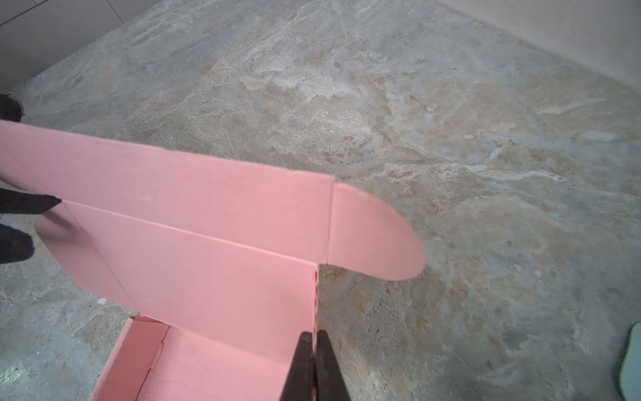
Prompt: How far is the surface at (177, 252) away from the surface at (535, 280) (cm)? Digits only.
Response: 28.2

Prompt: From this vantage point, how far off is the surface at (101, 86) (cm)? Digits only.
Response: 35.4

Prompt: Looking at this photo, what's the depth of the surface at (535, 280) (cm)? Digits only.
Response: 19.9

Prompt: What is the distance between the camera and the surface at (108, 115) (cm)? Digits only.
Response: 32.8

